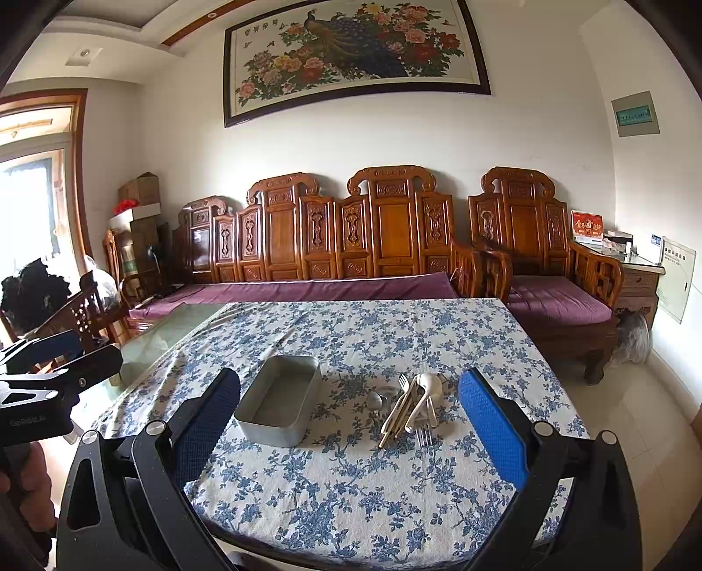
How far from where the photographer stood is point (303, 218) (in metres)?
1.60

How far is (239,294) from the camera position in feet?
4.88

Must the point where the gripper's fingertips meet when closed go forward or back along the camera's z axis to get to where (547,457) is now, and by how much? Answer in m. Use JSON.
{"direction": "back", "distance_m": 0.078}

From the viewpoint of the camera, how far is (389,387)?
1.719 feet

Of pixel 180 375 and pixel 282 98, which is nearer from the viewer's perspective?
pixel 180 375

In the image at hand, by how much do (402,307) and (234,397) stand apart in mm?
806

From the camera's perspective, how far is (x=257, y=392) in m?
0.50

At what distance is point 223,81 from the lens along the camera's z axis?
1.37 m

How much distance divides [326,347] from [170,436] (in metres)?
0.64

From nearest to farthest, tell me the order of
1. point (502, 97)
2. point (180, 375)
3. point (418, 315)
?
point (180, 375)
point (418, 315)
point (502, 97)

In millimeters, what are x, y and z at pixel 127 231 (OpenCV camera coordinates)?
(-1694, -496, 1507)

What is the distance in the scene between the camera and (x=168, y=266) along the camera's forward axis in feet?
6.12

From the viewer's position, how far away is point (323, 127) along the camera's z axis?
1440 mm

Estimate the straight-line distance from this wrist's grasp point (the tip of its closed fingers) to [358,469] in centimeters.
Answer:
31.6

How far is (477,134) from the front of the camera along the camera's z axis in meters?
1.27

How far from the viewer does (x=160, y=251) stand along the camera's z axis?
163.8cm

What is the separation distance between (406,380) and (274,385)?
0.28 m

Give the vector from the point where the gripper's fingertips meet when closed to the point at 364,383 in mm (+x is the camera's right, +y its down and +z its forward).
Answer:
(30, 145, 419)

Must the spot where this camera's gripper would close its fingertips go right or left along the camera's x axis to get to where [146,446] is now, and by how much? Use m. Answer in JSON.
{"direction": "left", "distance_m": 0.063}

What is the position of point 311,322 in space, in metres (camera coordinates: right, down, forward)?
(-0.119, 0.080, 0.838)

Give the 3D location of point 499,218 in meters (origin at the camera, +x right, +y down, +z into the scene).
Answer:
(0.873, -0.456, 1.353)

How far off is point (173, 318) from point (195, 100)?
1793mm

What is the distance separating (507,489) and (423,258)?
133.4 cm

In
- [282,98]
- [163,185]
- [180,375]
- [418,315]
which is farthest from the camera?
[163,185]

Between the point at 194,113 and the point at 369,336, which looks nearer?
the point at 369,336

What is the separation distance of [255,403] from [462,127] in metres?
1.69

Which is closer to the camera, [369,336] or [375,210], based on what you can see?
[369,336]
